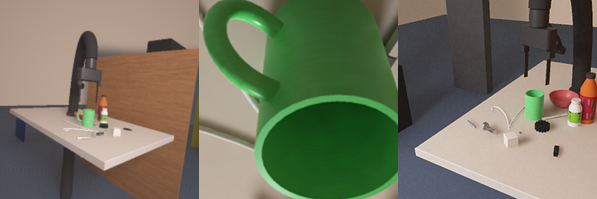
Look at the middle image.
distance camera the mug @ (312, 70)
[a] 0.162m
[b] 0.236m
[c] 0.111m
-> a
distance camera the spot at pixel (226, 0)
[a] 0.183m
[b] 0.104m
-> a
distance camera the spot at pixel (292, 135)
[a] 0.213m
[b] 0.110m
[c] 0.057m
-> a
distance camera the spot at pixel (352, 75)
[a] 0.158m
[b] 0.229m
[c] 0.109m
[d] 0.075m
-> a
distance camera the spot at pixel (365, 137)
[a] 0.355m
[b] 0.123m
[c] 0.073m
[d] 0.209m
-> d
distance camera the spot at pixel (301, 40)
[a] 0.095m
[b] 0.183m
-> b
